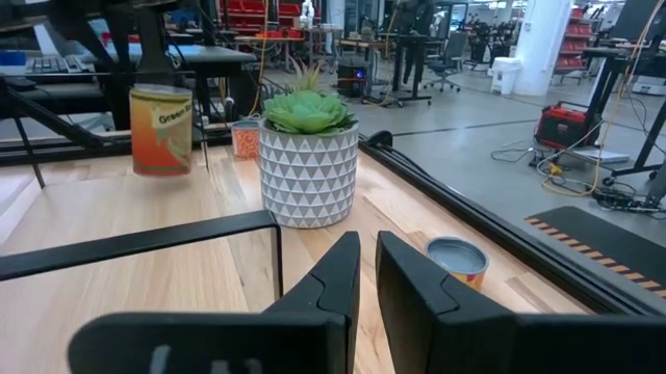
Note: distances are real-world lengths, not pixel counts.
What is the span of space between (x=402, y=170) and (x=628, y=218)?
264.1cm

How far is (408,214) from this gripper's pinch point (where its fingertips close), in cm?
40.7

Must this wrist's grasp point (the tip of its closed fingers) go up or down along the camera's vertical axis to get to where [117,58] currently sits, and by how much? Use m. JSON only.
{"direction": "up", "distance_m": 0.167}

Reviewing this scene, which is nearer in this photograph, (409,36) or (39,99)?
(39,99)

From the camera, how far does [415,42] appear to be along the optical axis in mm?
4883

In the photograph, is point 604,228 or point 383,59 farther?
point 383,59

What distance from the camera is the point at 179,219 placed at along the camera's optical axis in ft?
1.255

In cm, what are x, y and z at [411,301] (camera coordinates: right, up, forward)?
(1.6, -2.4, 7.4)

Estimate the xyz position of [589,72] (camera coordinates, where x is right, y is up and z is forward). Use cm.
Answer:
(357.3, 167.7, 478.5)

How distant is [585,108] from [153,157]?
4124 mm

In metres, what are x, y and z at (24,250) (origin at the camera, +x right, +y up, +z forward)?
(-0.294, -0.057, 0.317)

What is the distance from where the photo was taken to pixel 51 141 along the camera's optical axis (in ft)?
2.313

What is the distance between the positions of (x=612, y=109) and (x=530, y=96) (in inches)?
60.61

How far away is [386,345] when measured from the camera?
0.294 m

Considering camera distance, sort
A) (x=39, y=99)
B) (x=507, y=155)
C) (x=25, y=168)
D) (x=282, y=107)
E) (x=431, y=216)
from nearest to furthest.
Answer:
1. (x=282, y=107)
2. (x=431, y=216)
3. (x=25, y=168)
4. (x=39, y=99)
5. (x=507, y=155)

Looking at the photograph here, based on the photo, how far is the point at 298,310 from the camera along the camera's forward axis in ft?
0.197

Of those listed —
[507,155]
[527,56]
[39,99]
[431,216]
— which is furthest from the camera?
[527,56]

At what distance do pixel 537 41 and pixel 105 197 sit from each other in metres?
5.576

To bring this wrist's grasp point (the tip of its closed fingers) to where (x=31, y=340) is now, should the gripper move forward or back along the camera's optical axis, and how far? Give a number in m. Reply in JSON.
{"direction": "forward", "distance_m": 0.123}

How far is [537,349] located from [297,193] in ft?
1.312

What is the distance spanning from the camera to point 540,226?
223.7 centimetres

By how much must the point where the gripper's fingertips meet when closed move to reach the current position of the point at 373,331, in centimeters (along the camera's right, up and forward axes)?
(2.1, -10.9, 19.7)

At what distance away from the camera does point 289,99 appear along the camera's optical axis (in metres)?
0.431

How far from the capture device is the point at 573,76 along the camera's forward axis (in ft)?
16.156

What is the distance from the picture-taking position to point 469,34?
5119 millimetres

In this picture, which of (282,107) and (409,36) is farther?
(409,36)

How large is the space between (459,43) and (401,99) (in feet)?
3.907
